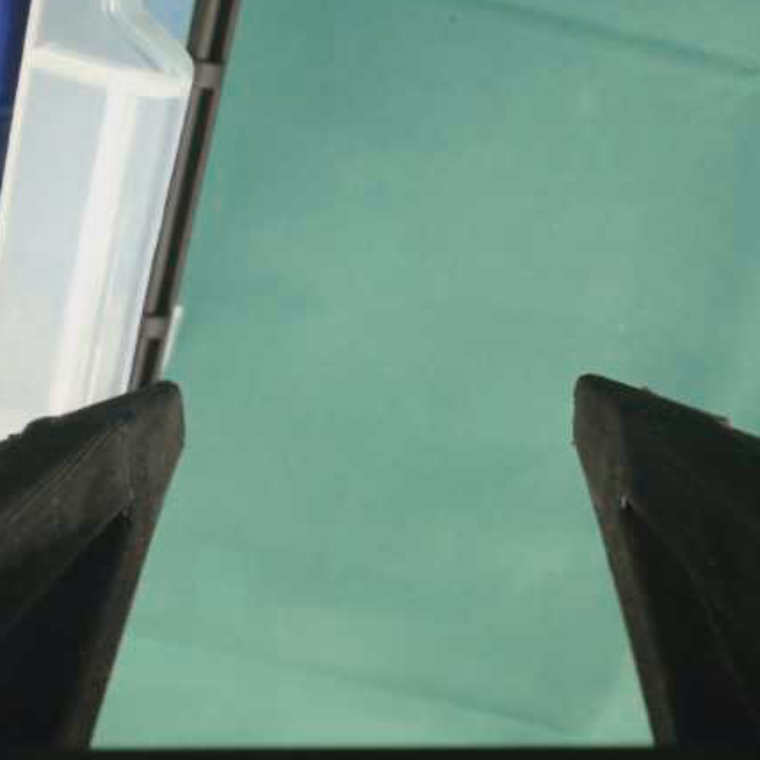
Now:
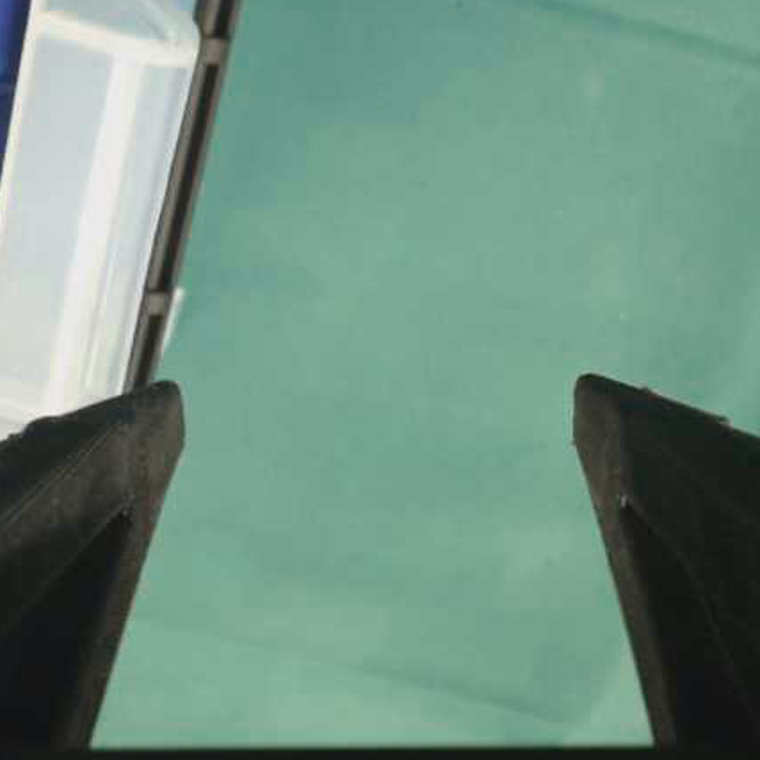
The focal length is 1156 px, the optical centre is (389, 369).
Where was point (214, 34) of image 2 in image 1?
[208, 59]
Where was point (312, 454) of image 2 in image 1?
[313, 469]
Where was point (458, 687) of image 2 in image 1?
[462, 699]
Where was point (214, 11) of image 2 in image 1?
[208, 37]
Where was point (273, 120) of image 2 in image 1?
[269, 137]
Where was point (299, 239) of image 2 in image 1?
[297, 255]
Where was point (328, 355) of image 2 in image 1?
[327, 369]
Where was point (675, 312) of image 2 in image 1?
[674, 322]
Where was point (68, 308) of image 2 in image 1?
[67, 338]
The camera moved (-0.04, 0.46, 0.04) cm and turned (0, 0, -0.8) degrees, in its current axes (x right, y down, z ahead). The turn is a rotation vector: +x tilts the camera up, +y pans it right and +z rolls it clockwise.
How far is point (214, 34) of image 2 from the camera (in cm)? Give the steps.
Match in image 1: (208, 59)
Lens distortion: small
Corrected for the turn = (208, 59) rotated by (0, 0, 0.8) degrees = (212, 57)
Parallax in y = 57 - 34 = 23 px
Pixels from centre = 57 - 369 = -312 px
Depth = (focal length * move down - pixels from centre * move ahead) / parallax = (1156 * 0.46 - (-312) * 0.04) / 23 = (531.76 - (-12.48)) / 23 = 544.24 / 23 = 23.7 cm
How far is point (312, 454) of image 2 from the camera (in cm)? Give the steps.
Match in image 1: (313, 469)
Lens distortion: small
Corrected for the turn = (313, 469) rotated by (0, 0, 0.8) degrees = (312, 468)
Parallax in y = 468 - 454 = 14 px
Pixels from centre = 468 - 369 = 99 px
Depth = (focal length * move down - pixels from centre * move ahead) / parallax = (1156 * 0.46 - 99 * 0.04) / 14 = (531.76 - 3.96) / 14 = 527.8 / 14 = 37.7 cm
